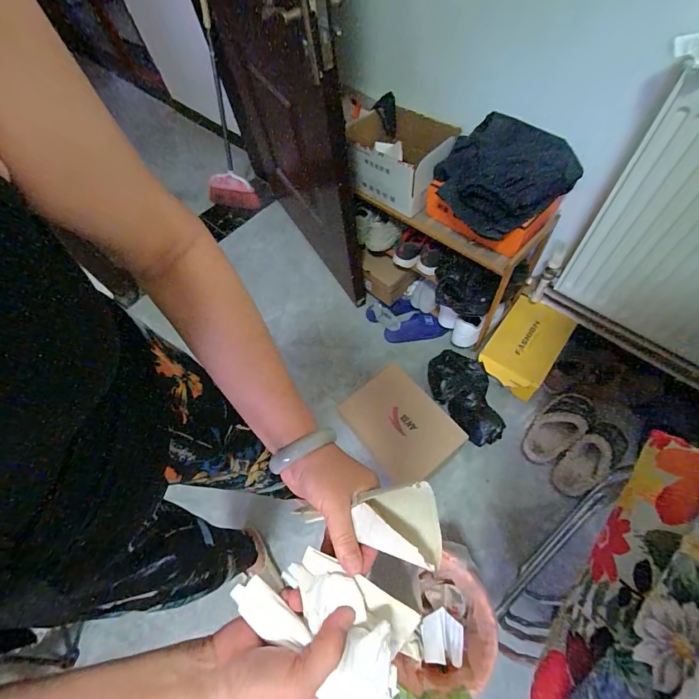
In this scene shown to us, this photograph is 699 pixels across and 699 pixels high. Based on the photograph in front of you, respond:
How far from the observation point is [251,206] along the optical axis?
184.7 centimetres

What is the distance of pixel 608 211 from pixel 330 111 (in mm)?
793

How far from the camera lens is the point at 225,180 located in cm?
183.1

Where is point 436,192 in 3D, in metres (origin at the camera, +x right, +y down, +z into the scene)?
(0.251, -0.452, 1.024)

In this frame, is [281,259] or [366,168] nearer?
[366,168]

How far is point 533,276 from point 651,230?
0.393m

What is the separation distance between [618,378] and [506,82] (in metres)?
0.944

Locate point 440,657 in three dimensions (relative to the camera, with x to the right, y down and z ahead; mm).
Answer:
(199, 672, 773)

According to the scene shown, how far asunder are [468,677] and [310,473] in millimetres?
740

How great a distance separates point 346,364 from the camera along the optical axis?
1363 millimetres

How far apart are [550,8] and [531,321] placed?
809mm

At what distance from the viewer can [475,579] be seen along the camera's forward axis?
78.8cm

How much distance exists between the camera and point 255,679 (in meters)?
0.250

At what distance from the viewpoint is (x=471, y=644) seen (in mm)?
767

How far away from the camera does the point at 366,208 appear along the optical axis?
1233mm

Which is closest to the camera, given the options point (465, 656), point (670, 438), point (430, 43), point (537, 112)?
point (670, 438)

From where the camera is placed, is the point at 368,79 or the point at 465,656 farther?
the point at 368,79

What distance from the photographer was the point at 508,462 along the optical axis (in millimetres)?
1131

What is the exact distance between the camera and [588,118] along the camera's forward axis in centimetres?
109.1

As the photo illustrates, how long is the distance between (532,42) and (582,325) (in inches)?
31.44

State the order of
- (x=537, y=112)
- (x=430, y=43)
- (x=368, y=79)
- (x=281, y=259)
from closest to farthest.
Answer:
(x=430, y=43) → (x=537, y=112) → (x=368, y=79) → (x=281, y=259)

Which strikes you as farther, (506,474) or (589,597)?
(506,474)

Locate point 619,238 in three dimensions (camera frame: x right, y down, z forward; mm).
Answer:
(676, -278, 888)
